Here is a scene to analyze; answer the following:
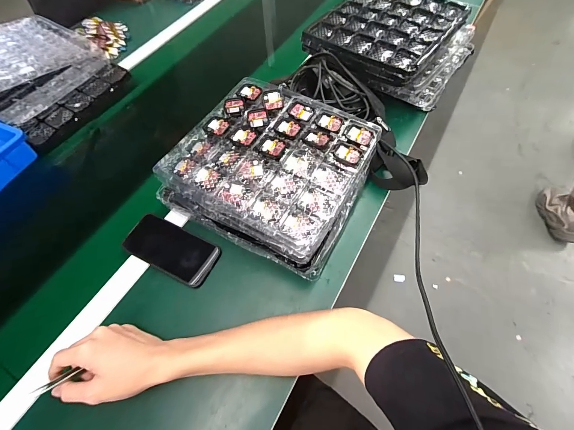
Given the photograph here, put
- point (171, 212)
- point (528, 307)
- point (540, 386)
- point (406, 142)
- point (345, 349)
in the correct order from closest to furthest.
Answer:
point (345, 349)
point (171, 212)
point (406, 142)
point (540, 386)
point (528, 307)

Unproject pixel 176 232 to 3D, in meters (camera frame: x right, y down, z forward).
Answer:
(-0.197, 0.032, 0.513)

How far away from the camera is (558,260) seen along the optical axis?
1129 mm

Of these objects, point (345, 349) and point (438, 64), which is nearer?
point (345, 349)

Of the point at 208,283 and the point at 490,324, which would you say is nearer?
the point at 208,283

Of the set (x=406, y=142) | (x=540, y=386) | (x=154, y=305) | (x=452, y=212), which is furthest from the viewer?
(x=452, y=212)

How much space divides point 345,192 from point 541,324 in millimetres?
1129

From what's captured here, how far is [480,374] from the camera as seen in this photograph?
1.006 m

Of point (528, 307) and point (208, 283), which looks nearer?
point (208, 283)

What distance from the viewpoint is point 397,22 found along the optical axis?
0.642 meters

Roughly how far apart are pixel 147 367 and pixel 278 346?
0.168m

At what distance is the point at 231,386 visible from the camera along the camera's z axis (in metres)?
0.402

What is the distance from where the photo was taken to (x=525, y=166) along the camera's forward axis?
140.4 centimetres

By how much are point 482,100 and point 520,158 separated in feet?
1.445

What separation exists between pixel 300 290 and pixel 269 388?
143 millimetres

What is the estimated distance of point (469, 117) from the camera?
1549mm

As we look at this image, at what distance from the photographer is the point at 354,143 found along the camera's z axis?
0.474 meters

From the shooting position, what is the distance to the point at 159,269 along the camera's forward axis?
1.581ft

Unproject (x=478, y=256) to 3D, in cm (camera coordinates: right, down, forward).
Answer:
(82.3, 17.7, 123.8)

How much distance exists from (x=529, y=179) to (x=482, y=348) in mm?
831

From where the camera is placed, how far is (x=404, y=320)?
3.478 ft

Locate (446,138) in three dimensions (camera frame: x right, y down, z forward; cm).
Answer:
(84.6, -40.6, 152.1)

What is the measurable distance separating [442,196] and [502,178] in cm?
27.5
